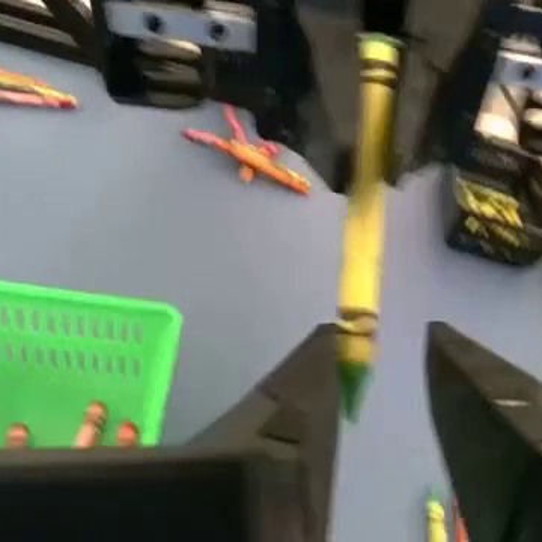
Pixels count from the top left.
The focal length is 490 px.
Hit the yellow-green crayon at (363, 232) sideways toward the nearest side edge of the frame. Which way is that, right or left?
Right.
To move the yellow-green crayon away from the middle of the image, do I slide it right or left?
Right.
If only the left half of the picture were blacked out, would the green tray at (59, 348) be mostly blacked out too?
Yes.
